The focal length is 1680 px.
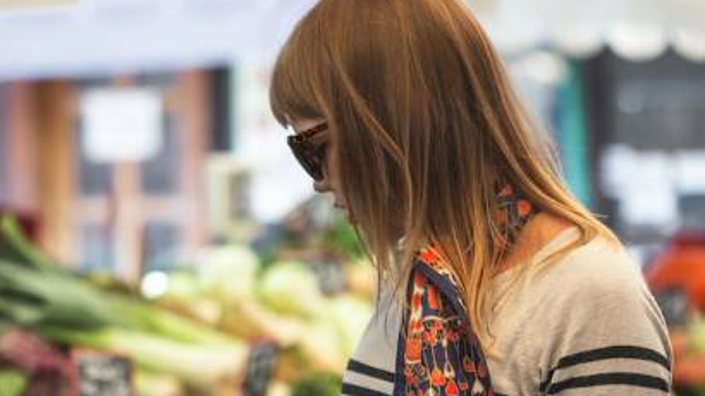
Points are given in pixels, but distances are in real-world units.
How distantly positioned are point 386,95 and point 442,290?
8.7 inches

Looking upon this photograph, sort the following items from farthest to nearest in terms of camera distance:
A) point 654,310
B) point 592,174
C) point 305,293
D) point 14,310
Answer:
point 592,174 > point 305,293 > point 14,310 > point 654,310

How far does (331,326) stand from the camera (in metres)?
6.23

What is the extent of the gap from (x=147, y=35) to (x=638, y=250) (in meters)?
3.51

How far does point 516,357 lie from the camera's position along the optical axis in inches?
72.4

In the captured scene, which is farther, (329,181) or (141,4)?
(141,4)

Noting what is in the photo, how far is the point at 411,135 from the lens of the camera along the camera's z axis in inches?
72.3

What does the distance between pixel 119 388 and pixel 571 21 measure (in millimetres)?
2327

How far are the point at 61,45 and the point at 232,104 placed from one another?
5.69 ft

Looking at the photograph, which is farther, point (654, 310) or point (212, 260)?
point (212, 260)

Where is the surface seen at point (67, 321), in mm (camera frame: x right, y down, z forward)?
(-914, 394, 5349)

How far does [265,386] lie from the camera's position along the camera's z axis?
5.27m

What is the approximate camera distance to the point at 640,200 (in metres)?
10.8

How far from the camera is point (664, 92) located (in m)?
10.9

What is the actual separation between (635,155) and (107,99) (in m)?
4.02

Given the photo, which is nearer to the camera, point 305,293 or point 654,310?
point 654,310

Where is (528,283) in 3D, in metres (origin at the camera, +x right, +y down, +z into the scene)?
(0.19, 0.09, 1.86)

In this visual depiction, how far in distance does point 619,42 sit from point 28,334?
2401 millimetres

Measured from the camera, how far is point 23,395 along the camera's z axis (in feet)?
14.9

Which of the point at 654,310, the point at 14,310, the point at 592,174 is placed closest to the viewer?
the point at 654,310

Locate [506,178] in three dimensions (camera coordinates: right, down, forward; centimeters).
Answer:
(17, -2, 191)

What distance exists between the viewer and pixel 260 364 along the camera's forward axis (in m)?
5.28

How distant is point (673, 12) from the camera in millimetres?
6015
